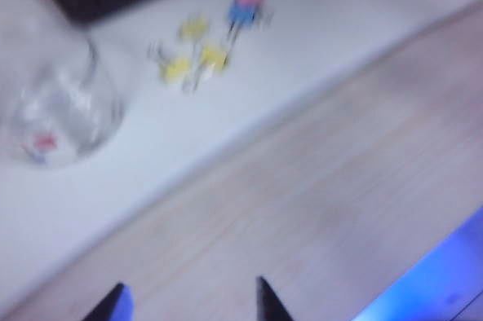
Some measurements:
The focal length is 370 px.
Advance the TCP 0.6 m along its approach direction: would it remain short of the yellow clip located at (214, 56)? no
